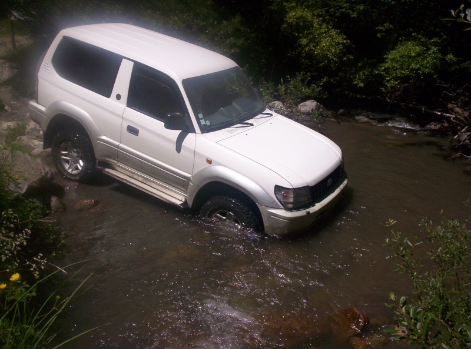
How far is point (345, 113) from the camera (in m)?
10.422
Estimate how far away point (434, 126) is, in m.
9.867
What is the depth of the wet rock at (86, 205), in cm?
581.2
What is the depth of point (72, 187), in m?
6.219
